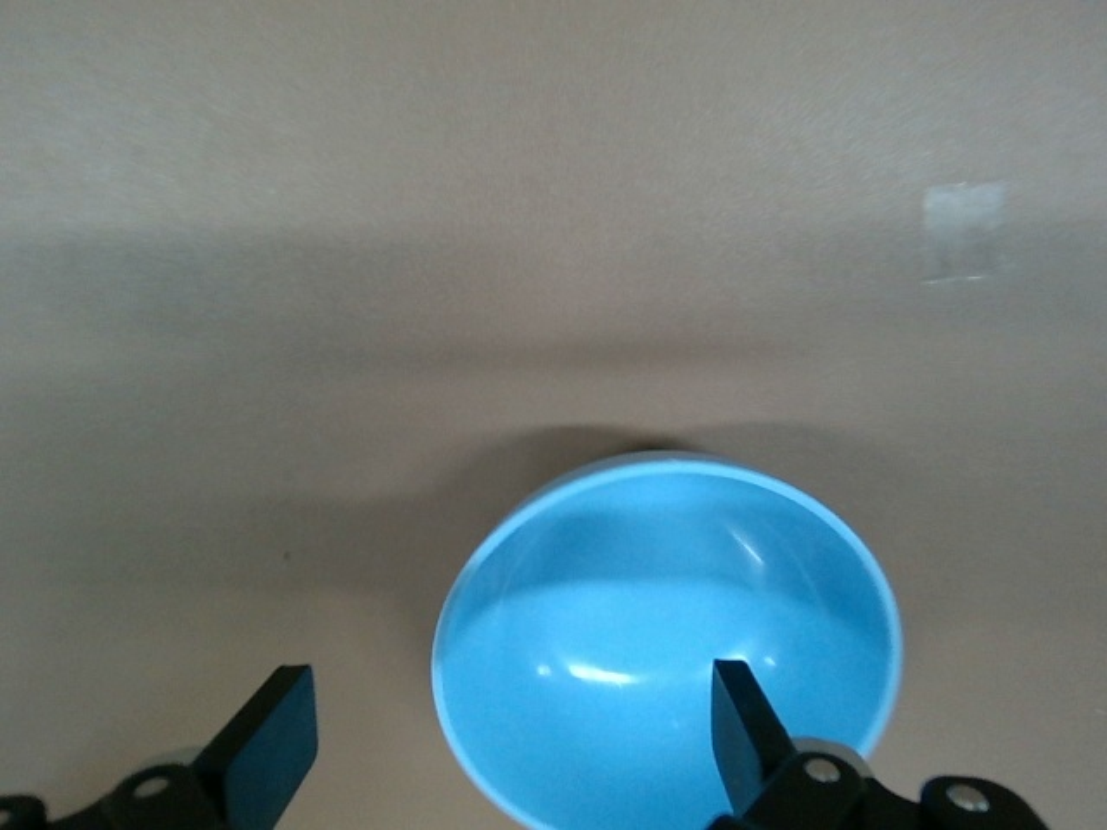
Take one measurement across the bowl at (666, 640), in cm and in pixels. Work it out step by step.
True size ≈ 13.2 cm
Edges: (433, 643), (902, 643)
Size in the image = 902 − 433 = 469 px
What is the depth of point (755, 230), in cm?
20.9
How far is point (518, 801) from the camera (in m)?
0.208
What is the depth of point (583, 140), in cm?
20.1
